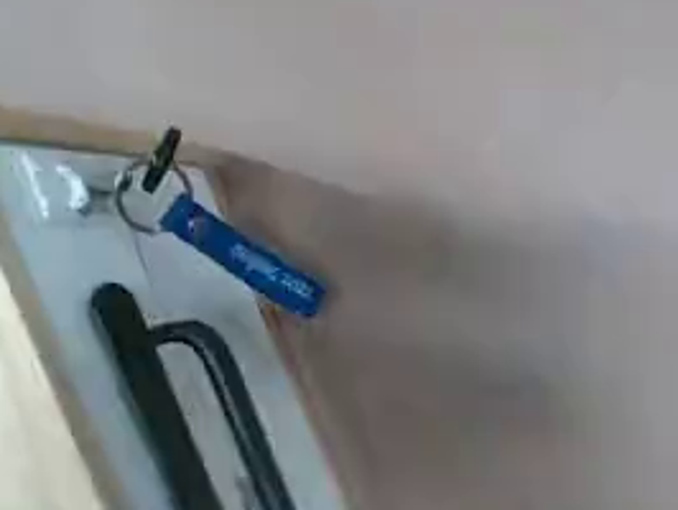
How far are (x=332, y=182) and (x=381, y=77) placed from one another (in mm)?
57

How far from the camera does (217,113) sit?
0.522 metres

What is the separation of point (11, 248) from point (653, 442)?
0.992ft

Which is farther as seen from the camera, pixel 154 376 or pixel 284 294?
pixel 284 294

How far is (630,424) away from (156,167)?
9.84 inches

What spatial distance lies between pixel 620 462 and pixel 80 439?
26.8 centimetres

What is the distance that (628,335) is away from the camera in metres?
0.467

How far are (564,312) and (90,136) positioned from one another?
227mm

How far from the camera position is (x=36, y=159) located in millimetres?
363

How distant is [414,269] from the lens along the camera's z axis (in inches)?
19.52

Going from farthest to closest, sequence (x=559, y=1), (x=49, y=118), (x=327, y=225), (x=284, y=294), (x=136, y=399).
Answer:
1. (x=327, y=225)
2. (x=559, y=1)
3. (x=284, y=294)
4. (x=49, y=118)
5. (x=136, y=399)

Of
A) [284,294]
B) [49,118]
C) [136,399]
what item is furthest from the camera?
[284,294]

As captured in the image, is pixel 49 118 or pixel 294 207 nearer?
pixel 49 118

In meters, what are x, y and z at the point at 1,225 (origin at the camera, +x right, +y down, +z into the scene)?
(-0.104, -0.008, 0.332)

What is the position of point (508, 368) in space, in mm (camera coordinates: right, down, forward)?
(84, 56, 484)

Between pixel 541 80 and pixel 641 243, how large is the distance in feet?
0.303

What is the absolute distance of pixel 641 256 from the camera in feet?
1.523

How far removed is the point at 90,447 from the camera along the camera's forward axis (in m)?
0.323

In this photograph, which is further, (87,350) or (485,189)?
(485,189)

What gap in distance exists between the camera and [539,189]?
1.566ft

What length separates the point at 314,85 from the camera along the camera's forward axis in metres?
0.507

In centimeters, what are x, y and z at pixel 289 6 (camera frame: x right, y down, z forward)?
(-2.2, -12.2, 50.9)

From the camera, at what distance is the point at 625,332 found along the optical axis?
467 millimetres
